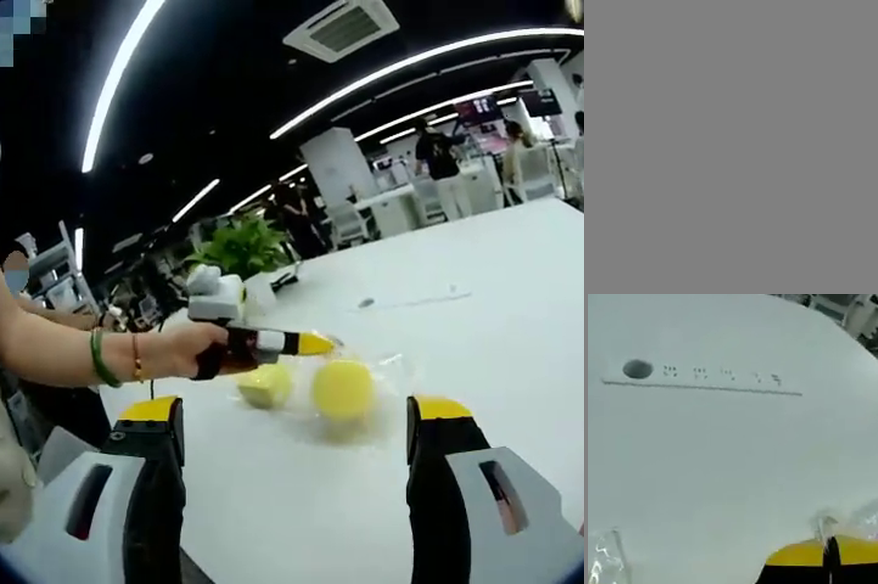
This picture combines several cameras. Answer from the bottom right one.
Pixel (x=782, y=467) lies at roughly 26.7cm from the camera.
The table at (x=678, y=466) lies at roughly 23.5cm from the camera.
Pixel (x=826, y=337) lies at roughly 67.3cm from the camera.
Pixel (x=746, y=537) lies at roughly 20.1cm from the camera.
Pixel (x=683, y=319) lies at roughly 46.3cm from the camera.
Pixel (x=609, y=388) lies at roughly 27.7cm from the camera.
